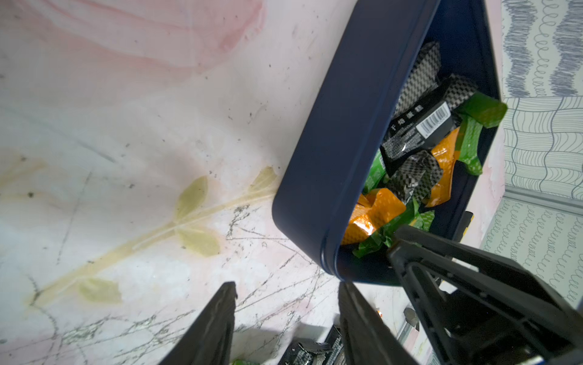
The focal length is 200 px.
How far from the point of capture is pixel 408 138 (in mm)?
177

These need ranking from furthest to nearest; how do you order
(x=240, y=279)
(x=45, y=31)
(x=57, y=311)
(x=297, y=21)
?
(x=240, y=279)
(x=297, y=21)
(x=57, y=311)
(x=45, y=31)

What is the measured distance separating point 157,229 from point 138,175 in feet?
0.10

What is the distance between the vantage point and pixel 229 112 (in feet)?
0.38

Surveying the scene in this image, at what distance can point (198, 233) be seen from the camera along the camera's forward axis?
12.2 cm

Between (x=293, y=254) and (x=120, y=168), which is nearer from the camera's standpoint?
(x=120, y=168)

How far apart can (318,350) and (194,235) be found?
168 millimetres

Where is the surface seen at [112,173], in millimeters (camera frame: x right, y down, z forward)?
(-80, -2, 93)

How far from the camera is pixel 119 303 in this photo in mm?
108

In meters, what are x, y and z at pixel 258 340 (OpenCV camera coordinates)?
(-0.024, 0.128, 0.172)

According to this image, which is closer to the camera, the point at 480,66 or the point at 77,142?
the point at 77,142

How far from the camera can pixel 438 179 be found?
192 mm

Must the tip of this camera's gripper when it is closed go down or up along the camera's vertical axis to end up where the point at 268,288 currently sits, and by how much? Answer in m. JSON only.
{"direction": "down", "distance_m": 0.033}

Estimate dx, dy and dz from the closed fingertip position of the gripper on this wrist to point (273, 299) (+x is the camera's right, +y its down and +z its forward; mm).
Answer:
(-12, 45, 76)

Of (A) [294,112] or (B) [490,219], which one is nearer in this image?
(A) [294,112]

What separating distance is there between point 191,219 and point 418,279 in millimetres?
148

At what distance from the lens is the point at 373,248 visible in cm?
20.1

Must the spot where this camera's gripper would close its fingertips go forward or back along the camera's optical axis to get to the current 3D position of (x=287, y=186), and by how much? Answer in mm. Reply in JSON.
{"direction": "forward", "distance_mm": 47}

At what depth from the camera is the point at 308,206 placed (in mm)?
123

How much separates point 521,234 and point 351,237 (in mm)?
791

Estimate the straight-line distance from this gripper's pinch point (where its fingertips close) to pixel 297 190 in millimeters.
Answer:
58

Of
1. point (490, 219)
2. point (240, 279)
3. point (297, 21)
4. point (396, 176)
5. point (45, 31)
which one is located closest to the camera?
point (45, 31)

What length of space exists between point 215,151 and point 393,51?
0.11 m

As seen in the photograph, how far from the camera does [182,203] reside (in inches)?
4.47

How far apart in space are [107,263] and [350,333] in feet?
0.38

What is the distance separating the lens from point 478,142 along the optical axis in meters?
0.22

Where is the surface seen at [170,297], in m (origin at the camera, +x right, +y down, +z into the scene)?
(-0.070, 0.066, 0.122)
